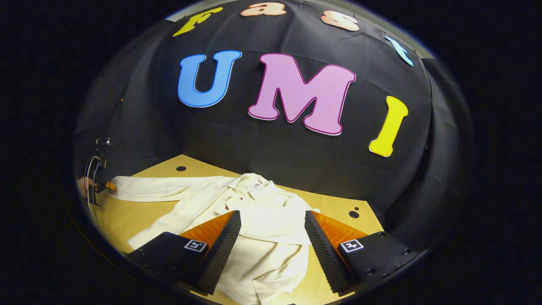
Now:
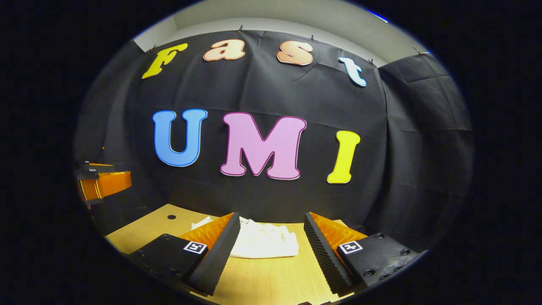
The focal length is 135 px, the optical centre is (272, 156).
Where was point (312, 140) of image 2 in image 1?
[361, 96]
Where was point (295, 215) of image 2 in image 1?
[322, 184]
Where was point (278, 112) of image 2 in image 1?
[324, 59]
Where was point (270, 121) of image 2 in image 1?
[314, 67]
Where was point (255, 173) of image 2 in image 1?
[290, 120]
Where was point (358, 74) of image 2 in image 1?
[405, 54]
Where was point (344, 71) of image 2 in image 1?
[392, 47]
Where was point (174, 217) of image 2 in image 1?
[184, 168]
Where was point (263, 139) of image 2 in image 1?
[305, 82]
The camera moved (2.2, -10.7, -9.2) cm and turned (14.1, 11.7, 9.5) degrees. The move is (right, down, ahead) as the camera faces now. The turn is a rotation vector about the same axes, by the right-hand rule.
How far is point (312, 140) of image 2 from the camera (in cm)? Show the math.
Same point in image 1: (361, 96)
Lens distortion: too large to triangulate
Estimated depth ≈ 57.6 cm
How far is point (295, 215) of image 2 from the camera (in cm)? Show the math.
Same point in image 1: (322, 184)
Lens distortion: too large to triangulate
Estimated depth ≈ 65.9 cm
